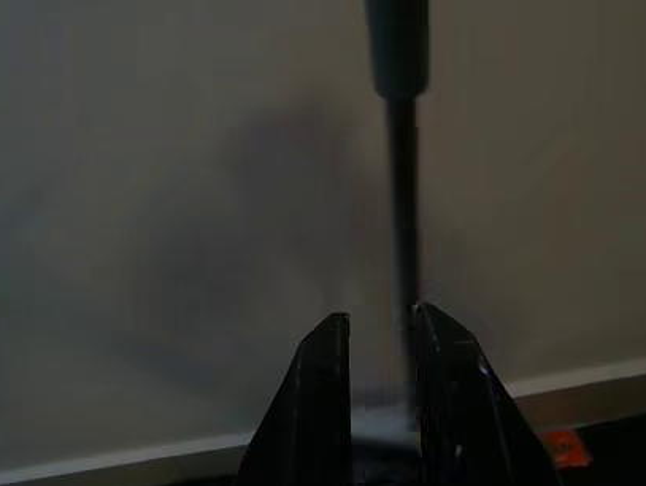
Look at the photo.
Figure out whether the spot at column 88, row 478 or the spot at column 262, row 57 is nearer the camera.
The spot at column 262, row 57
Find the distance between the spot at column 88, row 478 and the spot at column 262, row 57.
Roughly 62.4 cm
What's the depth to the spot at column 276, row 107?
Roughly 49.1 cm
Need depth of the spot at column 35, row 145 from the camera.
Roughly 50.5 cm
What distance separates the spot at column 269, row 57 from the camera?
Roughly 46.1 cm
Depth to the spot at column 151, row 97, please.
Roughly 48.0 cm
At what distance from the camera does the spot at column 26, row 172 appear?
Roughly 52.4 cm
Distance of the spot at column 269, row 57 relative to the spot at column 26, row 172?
Roughly 22.8 cm
